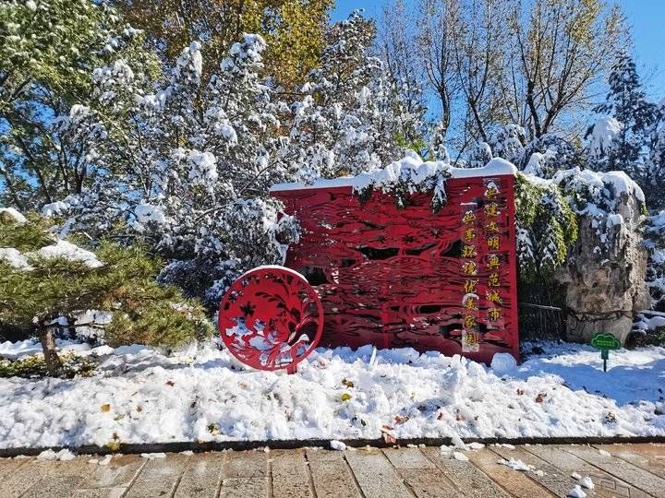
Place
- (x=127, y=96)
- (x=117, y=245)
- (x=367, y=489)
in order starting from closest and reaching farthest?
(x=367, y=489) < (x=117, y=245) < (x=127, y=96)

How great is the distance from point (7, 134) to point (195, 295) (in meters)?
7.82

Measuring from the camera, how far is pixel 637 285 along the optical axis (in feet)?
17.1

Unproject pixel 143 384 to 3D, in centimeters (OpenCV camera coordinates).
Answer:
(-141, 101, 320)

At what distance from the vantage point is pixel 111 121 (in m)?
5.52

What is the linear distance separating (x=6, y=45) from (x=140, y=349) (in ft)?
16.8

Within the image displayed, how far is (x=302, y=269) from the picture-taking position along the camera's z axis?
5207 mm

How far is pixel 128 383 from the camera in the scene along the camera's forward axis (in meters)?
3.21

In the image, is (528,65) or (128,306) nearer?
(128,306)

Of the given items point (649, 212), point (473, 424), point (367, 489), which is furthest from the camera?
point (649, 212)

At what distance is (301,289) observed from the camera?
400cm

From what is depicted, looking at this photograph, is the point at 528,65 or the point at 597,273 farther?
the point at 528,65

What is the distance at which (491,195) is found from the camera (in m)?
4.50

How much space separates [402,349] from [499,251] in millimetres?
1457

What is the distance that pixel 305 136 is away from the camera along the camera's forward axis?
6.84 metres

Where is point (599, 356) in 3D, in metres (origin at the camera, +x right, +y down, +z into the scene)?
(2.84, 1.14, 4.56)

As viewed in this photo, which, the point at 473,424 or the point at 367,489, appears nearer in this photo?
the point at 367,489

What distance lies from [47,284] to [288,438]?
6.25ft

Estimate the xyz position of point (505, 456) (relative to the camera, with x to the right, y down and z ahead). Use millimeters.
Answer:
(1071, 1283, 2652)

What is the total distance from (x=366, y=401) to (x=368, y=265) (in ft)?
6.38

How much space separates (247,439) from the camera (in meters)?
2.70

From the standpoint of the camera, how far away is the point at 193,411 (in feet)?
9.53

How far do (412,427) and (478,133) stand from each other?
1152 centimetres
